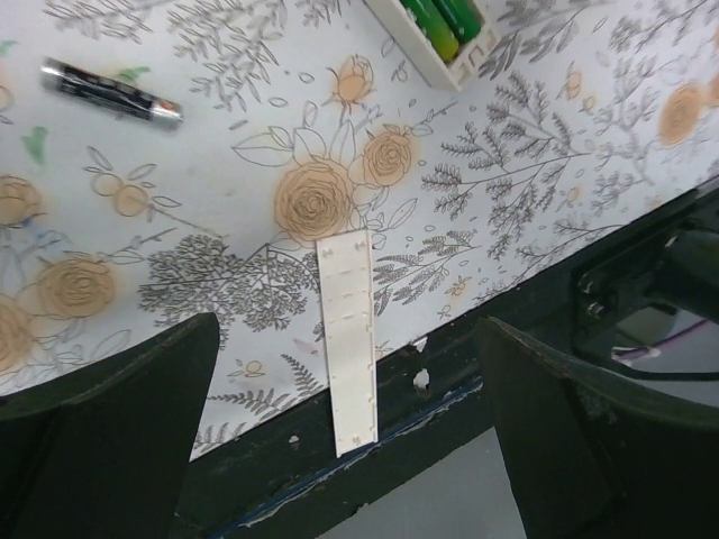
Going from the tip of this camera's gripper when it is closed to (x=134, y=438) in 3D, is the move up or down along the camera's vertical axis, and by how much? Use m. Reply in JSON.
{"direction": "down", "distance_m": 0.017}

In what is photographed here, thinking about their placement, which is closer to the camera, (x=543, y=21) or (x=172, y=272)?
(x=172, y=272)

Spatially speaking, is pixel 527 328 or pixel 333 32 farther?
pixel 527 328

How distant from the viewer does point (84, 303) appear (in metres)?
0.180

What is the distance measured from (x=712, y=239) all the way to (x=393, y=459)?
27.6 centimetres

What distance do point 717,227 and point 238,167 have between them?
37.8cm

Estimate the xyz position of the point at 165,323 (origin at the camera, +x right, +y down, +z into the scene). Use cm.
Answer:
(-8.4, 2.3, 19.9)

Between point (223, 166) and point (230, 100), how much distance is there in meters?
0.026

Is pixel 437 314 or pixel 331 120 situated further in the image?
pixel 437 314

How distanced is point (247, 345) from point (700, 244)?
32.0 cm

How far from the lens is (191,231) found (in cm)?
18.7

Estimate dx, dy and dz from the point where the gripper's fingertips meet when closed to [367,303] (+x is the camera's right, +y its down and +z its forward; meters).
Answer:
(0.011, -0.002, 0.092)

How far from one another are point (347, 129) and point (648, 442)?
0.547ft

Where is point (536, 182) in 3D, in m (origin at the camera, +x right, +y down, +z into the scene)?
(0.110, -0.054, 0.260)

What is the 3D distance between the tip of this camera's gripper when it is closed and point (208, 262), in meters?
0.081

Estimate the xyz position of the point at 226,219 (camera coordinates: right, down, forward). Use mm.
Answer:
(-54, -23, 191)

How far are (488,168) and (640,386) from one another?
6.80 inches

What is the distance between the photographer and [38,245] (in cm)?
16.5

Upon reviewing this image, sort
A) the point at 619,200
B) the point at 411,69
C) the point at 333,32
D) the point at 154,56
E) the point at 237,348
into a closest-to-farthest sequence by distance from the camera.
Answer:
the point at 154,56
the point at 333,32
the point at 411,69
the point at 237,348
the point at 619,200

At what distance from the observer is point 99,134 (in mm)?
159

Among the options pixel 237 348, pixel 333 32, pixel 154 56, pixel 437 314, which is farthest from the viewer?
pixel 437 314

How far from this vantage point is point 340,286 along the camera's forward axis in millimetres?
229

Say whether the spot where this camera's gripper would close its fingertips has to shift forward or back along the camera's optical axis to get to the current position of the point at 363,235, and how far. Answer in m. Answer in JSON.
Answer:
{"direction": "forward", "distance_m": 0.073}

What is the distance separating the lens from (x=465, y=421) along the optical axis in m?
0.327

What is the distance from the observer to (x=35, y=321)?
175mm

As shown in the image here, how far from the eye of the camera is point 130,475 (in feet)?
0.305

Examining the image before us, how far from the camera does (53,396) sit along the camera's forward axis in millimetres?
79
